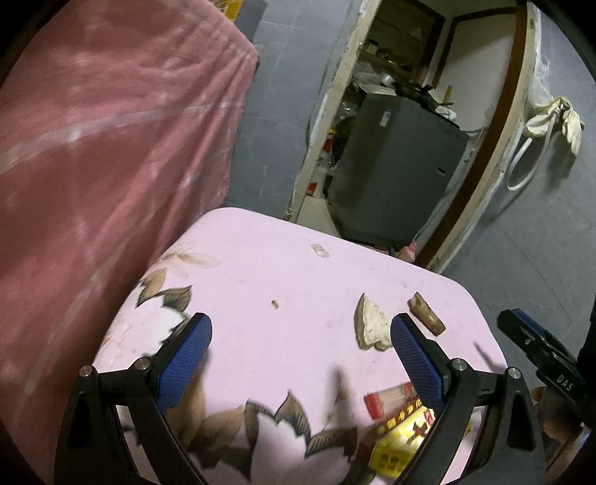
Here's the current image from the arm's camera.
What distance separates the spot at (341,155) from the camera? Use a full sentence.
The camera's distance to the spot at (341,155) comes out to 1514 millimetres.
What distance separates the spot at (343,85) from the camera? Use a full sentence.
The camera's distance to the spot at (343,85) comes out to 512 millimetres.
What distance separates the spot at (278,438) from the camera? Use a full sentence.
The camera's distance to the spot at (278,438) comes out to 102 millimetres.
What distance separates the spot at (414,164) from the camera? Use a full sentence.
The camera's distance to the spot at (414,164) comes out to 1001 millimetres.
What distance separates the spot at (412,197) from the camera? Use a full sentence.
The camera's distance to the spot at (412,197) comes out to 1118 millimetres.
What distance separates the spot at (208,338) from the camera? Use a full sentence.
The camera's distance to the spot at (208,338) comes out to 111 millimetres.
Between the spot at (341,155) and the spot at (278,438), what's the distance? Use a full sentence.
A string stretched from the spot at (341,155) to the spot at (278,438) would measure 1652 millimetres.
The spot at (370,79) — depth? Use a full sentence.
From the look of it, the spot at (370,79) is 1333 millimetres from the camera.
